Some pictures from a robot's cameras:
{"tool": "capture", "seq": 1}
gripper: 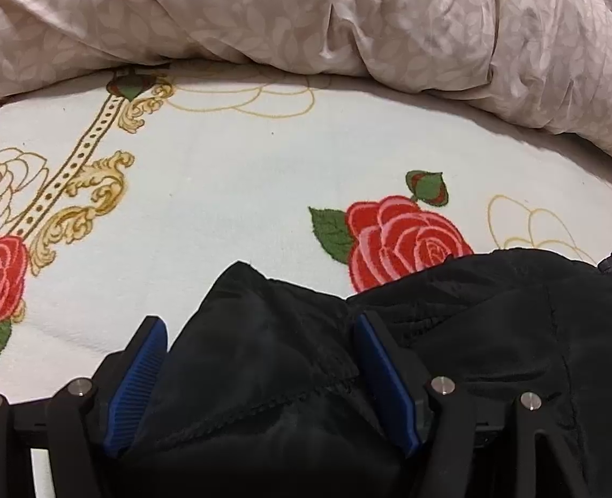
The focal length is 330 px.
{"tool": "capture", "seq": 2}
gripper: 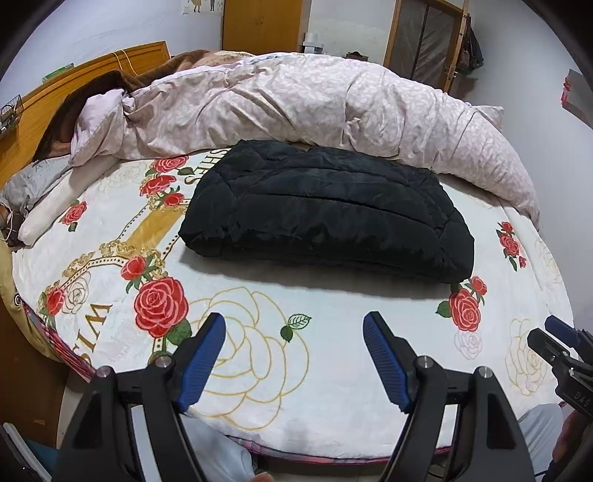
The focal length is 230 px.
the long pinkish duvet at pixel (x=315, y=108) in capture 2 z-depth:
497mm.
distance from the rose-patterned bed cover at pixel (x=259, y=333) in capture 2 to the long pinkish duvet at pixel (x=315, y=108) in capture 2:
534mm.
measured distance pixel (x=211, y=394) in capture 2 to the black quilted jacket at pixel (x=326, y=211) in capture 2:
267mm.
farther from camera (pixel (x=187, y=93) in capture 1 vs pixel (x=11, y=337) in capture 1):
Pixel (x=187, y=93) in capture 1.
